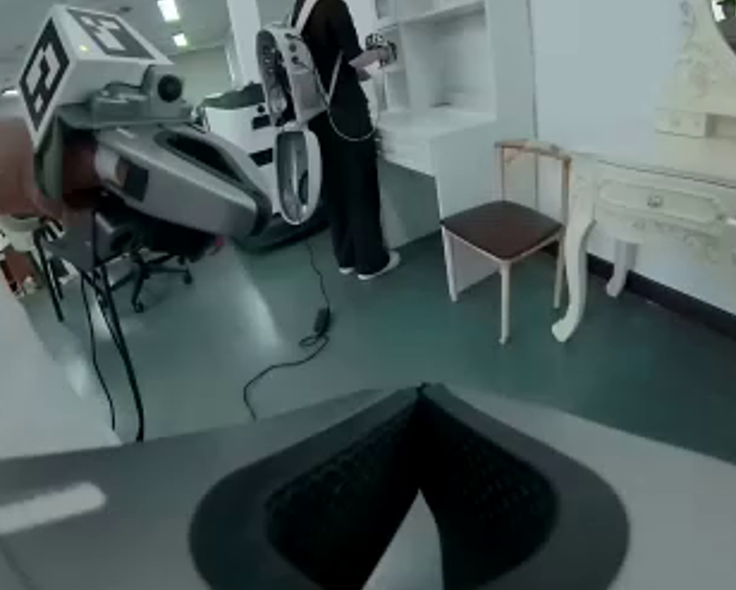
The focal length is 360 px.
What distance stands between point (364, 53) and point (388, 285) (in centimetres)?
113.0

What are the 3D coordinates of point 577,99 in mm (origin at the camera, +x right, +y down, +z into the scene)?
(874, -810, 1202)

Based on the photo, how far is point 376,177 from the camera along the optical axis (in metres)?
1.74

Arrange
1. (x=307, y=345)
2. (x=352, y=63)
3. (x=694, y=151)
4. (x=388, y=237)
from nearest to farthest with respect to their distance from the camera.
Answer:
(x=694, y=151) < (x=352, y=63) < (x=307, y=345) < (x=388, y=237)

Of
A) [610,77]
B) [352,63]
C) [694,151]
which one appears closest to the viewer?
[694,151]

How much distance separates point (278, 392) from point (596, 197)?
1343mm

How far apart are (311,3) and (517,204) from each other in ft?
4.06

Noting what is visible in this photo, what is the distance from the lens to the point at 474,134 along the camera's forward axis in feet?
4.40

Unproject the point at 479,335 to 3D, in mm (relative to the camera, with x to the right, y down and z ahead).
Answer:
(452, 177, 1453)

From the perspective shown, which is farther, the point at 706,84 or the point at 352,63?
the point at 352,63

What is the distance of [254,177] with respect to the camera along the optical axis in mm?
215

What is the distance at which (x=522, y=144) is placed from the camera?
4.274ft

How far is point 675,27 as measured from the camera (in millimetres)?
694

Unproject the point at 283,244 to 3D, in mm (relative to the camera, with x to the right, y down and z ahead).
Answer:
(-603, -342, 2540)

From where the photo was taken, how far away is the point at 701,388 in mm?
924

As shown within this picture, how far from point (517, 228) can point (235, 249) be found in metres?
2.07

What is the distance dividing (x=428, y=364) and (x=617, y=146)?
102.2cm

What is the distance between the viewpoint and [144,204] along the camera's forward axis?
19.5 centimetres

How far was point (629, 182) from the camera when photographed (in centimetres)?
74.7

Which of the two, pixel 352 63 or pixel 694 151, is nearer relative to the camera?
pixel 694 151

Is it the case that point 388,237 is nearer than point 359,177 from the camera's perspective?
No

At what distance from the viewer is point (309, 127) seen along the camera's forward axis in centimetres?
160.2

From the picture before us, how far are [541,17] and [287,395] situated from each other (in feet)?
6.27
